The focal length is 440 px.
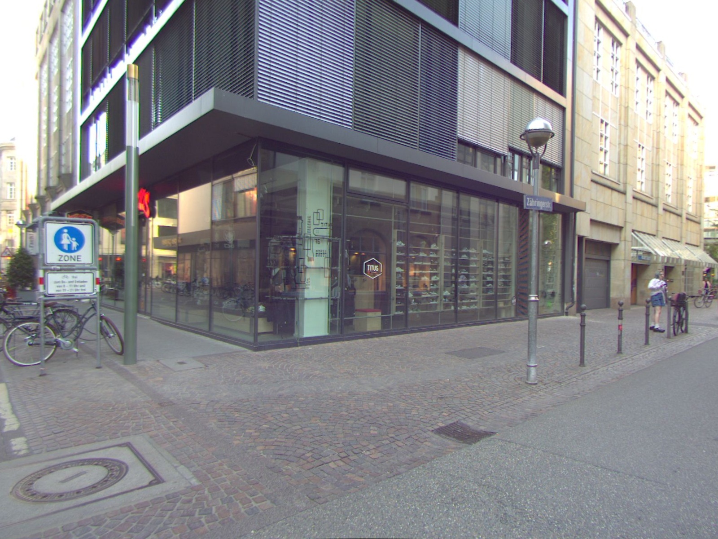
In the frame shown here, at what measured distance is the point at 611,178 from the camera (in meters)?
20.5

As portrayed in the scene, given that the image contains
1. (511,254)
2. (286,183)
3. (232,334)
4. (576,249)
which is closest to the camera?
(232,334)

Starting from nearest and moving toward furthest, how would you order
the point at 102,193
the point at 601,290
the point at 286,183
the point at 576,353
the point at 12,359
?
the point at 12,359
the point at 576,353
the point at 286,183
the point at 102,193
the point at 601,290

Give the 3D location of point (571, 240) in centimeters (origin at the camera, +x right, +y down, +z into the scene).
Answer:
(824, -109, 1690)

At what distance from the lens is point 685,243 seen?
96.3 ft

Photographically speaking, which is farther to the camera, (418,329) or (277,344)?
(418,329)

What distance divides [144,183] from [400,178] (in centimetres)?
758

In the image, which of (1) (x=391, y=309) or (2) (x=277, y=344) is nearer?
(2) (x=277, y=344)

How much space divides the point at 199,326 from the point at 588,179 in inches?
660

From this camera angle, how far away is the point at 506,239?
14.5m

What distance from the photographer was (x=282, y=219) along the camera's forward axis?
20139mm

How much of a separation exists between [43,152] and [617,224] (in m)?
35.2

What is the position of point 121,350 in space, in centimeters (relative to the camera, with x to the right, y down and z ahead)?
(-365, 119, 687)

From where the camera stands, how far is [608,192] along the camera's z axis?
20.2 metres

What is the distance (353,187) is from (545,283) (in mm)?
10875

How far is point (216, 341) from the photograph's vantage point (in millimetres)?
8749

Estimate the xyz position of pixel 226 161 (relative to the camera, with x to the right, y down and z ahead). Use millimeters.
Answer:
(-3133, -2449, 10591)

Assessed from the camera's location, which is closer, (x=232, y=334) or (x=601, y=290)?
(x=232, y=334)

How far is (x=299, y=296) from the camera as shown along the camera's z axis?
9.45 m

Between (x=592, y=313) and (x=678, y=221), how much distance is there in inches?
662

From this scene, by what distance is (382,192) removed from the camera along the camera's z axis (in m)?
10.4

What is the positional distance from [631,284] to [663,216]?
474 centimetres

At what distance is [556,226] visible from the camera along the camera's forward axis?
17.0 metres
